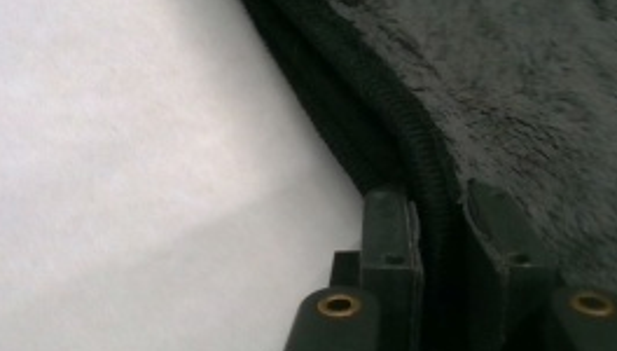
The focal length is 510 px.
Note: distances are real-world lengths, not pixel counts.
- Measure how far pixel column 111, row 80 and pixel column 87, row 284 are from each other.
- 4.7 cm
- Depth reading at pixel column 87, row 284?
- 10.7 cm
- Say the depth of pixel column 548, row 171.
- 11.5 cm
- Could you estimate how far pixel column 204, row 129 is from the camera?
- 12.4 cm
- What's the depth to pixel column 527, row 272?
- 6.7 cm
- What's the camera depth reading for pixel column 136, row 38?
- 13.0 cm
